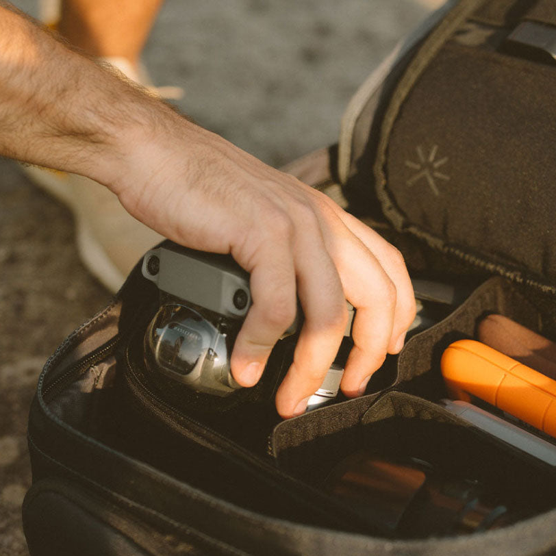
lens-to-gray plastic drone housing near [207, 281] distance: 55.4 centimeters.
